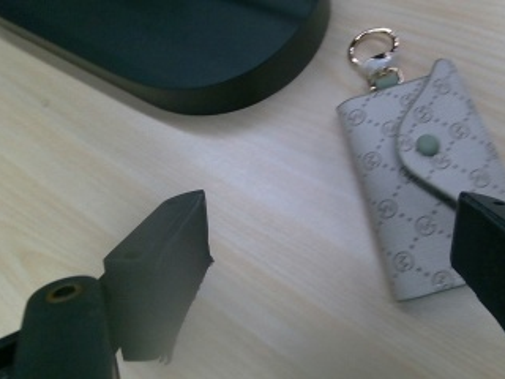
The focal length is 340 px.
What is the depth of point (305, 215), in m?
0.181
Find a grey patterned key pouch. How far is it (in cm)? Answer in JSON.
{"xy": [423, 152], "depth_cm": 15.4}
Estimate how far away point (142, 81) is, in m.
0.185
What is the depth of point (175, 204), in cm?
9.0
